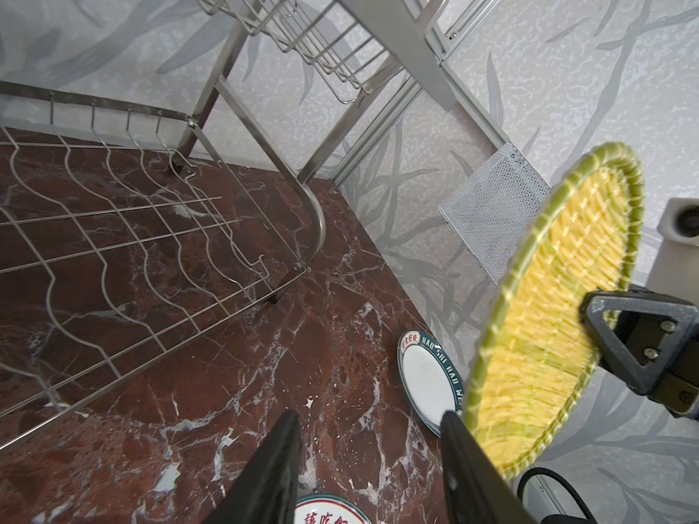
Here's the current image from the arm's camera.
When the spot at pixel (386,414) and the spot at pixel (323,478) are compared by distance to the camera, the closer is the spot at pixel (323,478).
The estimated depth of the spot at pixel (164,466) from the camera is 26.1 cm.
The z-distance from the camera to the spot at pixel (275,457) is 7.5 cm.
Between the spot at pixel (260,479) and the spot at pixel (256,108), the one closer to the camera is the spot at pixel (260,479).
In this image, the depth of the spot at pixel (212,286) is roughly 38.7 cm.
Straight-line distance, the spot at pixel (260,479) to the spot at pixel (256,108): 57.6 cm.
